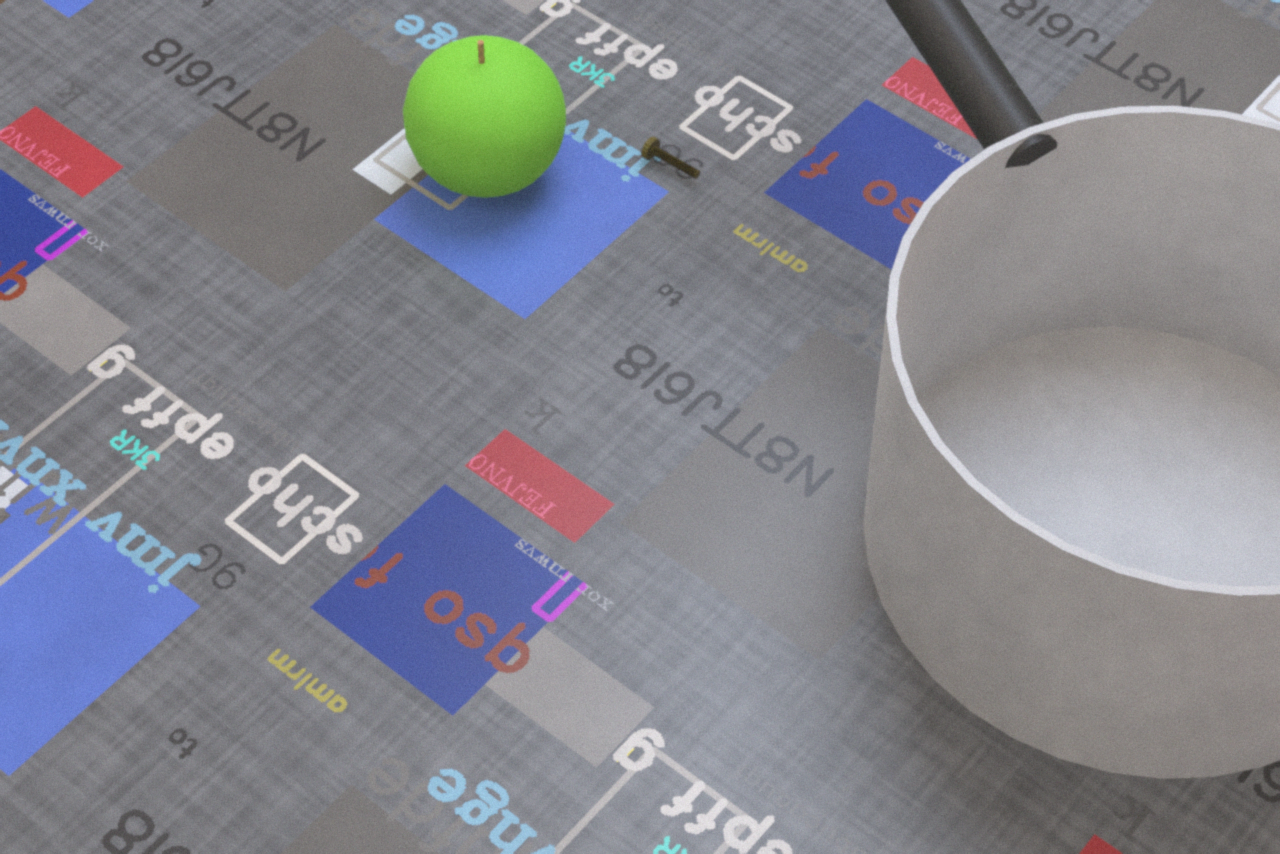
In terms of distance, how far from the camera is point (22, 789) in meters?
0.763

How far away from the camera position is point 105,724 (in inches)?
30.63

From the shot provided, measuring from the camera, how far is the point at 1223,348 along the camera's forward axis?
87.7 centimetres

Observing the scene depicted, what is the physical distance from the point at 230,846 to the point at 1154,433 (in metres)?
0.361

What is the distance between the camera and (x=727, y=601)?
81.1 centimetres

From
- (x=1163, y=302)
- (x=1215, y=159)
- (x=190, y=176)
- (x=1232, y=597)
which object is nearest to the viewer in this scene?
(x=1232, y=597)

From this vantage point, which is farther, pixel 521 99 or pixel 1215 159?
pixel 521 99

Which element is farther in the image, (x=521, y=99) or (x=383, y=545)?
(x=521, y=99)

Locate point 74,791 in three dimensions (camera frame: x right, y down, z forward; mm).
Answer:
(-185, 119, 763)

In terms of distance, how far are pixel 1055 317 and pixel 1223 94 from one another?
6.19 inches

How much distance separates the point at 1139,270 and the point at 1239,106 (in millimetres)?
142

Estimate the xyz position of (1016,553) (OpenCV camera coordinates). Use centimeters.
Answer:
(11.3, 3.8, 70.3)

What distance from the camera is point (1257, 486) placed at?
2.752ft

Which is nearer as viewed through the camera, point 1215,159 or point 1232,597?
point 1232,597

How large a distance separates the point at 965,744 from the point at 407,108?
1.067 feet

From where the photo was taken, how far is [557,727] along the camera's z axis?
780 millimetres

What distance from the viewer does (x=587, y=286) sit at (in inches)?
35.33

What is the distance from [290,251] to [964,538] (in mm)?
317

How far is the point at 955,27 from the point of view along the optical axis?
2.654ft

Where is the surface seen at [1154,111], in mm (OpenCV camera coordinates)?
(176, -108, 797)

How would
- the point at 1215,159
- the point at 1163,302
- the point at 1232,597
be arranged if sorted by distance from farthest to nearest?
the point at 1163,302, the point at 1215,159, the point at 1232,597

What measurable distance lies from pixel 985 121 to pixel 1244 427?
0.518 ft

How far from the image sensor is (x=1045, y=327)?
879 mm
